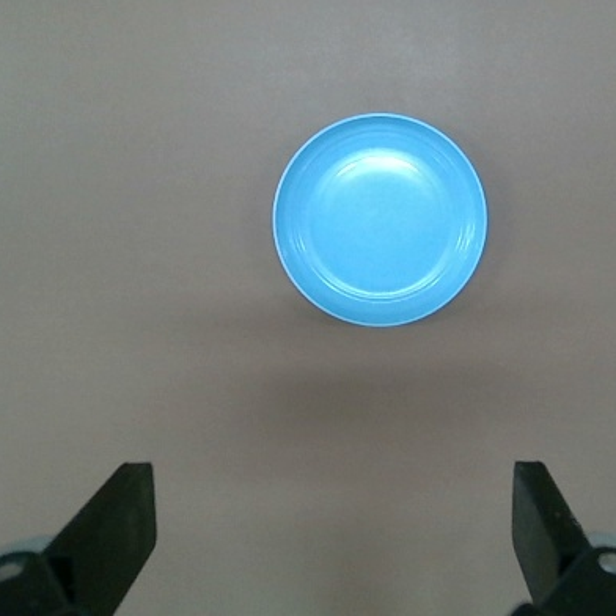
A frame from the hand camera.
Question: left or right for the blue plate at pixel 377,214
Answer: right

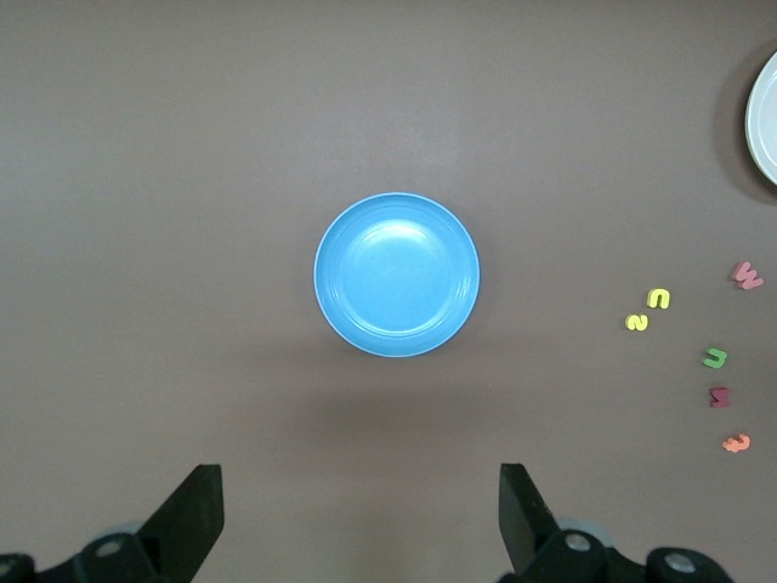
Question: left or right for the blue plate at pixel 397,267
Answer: right

